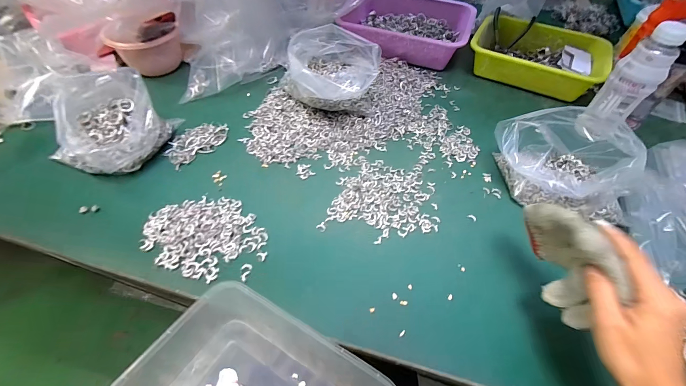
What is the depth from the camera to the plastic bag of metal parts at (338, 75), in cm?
56.1
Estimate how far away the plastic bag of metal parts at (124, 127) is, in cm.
50.2
